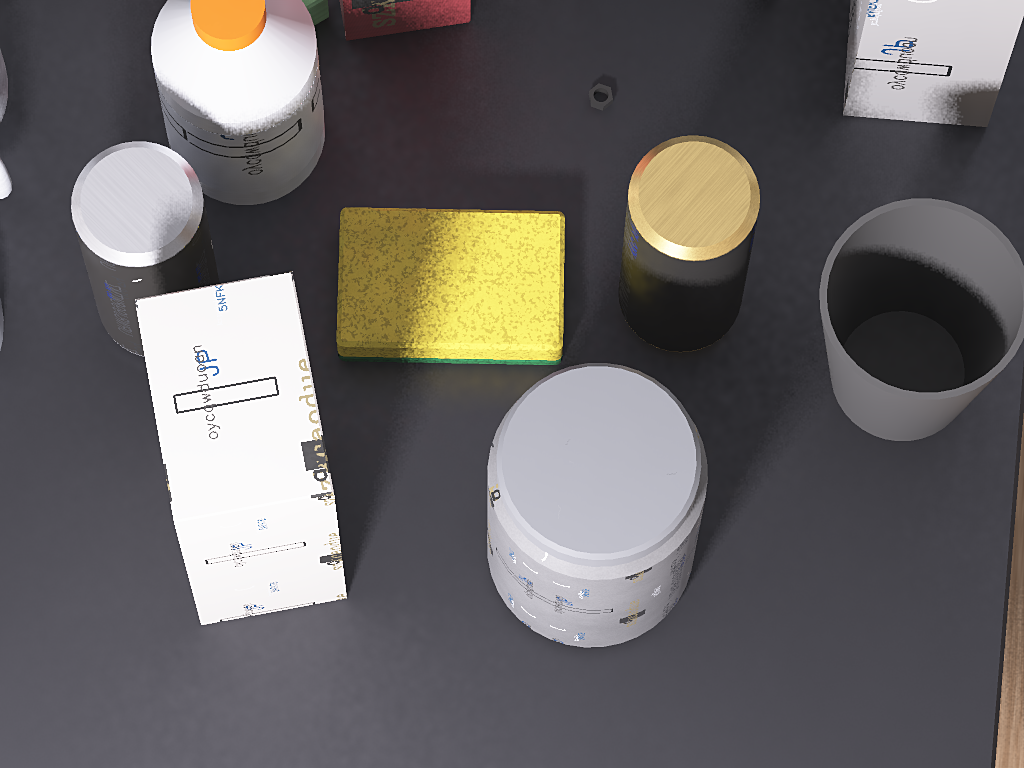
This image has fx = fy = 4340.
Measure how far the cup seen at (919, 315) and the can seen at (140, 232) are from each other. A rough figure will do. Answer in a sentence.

The can seen at (140, 232) lies at a distance from the cup seen at (919, 315) of about 1 foot.

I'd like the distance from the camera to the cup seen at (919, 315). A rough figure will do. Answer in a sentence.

The distance between the camera and the cup seen at (919, 315) comes out to 6 feet.

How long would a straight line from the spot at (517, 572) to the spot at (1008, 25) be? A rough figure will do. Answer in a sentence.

A straight line from the spot at (517, 572) to the spot at (1008, 25) would be 1 foot long.

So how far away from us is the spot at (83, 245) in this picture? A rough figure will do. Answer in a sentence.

The spot at (83, 245) appears at a camera distance of 6 feet.

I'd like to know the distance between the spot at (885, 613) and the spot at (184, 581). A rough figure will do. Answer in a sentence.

The distance separating the spot at (885, 613) and the spot at (184, 581) is roughly 1 foot.

